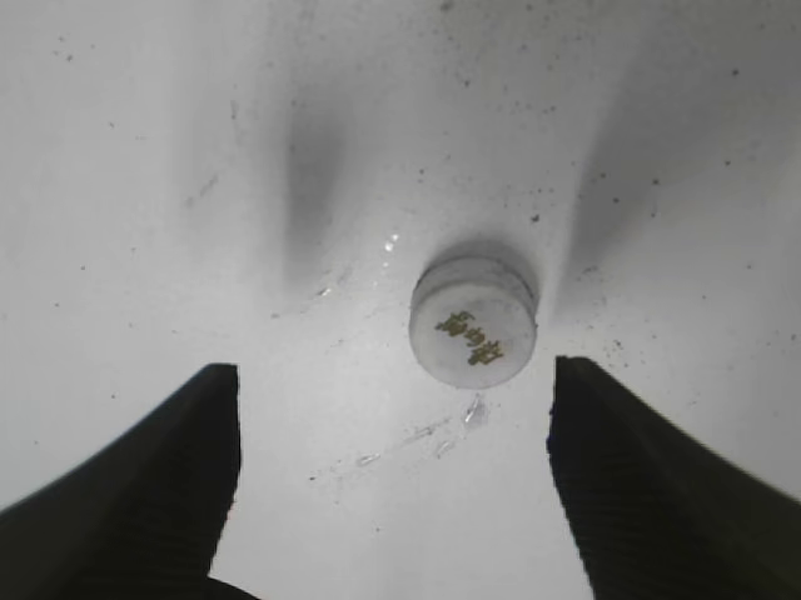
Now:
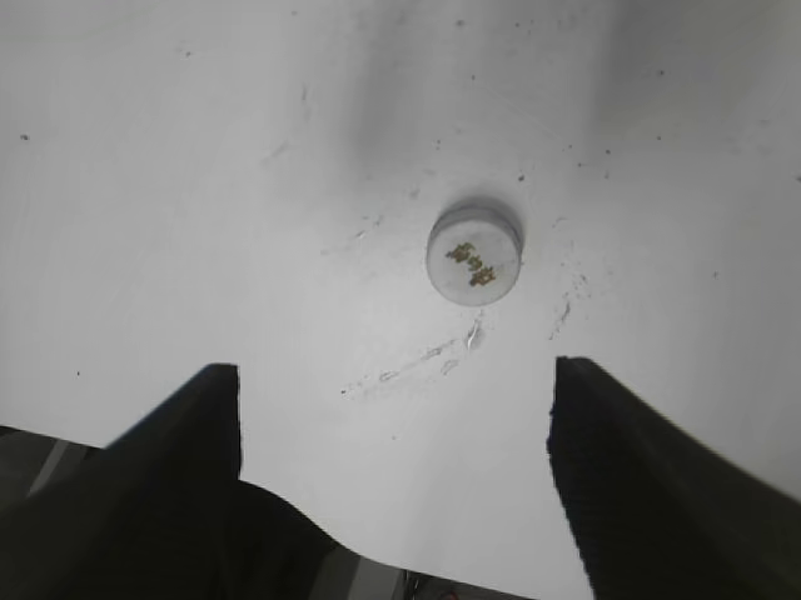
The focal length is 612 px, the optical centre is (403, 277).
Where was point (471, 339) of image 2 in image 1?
[470, 416]
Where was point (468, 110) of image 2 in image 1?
[460, 130]
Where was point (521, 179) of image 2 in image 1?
[534, 219]
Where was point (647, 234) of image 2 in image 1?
[706, 288]
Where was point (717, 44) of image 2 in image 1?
out of view
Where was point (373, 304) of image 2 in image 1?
[343, 376]
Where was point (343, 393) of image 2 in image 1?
[312, 479]
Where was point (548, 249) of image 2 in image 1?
[572, 308]
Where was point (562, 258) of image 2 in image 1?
[590, 319]
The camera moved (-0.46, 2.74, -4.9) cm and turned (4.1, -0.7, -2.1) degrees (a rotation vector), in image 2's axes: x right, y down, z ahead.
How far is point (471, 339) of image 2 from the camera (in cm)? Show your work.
Same point in image 1: (470, 416)
Lens distortion: small
Corrected for the turn = (470, 416) rotated by (-4.1, 0.7, 2.1) degrees = (473, 466)
Shift in y = 466 - 339 = 127 px
Pixels from centre = 466 - 277 = 189 px
Depth = (focal length * move down - pixels from centre * move ahead) / shift = (612 * 2.74 - 189 * (-4.9)) / 127 = (1676.88 - (-926.1)) / 127 = 2602.98 / 127 = 20.5 cm
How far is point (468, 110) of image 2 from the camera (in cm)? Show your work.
Same point in image 1: (460, 130)
Lens distortion: small
Corrected for the turn = (460, 130) rotated by (-4.1, 0.7, 2.1) degrees = (471, 178)
Shift in y = 178 - 110 = 68 px
Pixels from centre = 178 - 277 = -99 px
Depth = (focal length * move down - pixels from centre * move ahead) / shift = (612 * 2.74 - (-99) * (-4.9)) / 68 = (1676.88 - 485.1) / 68 = 1191.78 / 68 = 17.5 cm
